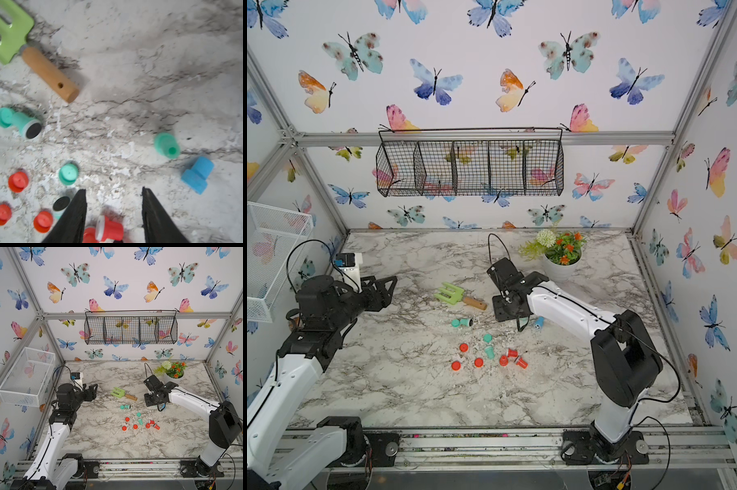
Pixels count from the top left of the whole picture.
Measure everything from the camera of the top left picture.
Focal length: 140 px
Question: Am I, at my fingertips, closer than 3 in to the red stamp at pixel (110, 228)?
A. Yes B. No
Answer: B.

